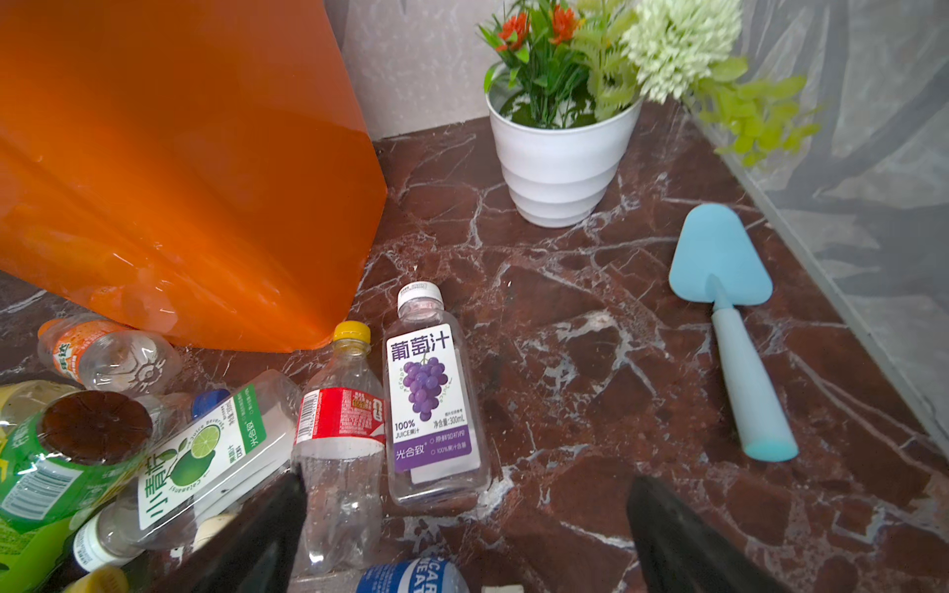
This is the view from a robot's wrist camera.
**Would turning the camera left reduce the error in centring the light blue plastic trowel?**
No

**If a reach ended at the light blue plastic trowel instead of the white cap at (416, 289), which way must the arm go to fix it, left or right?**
Left

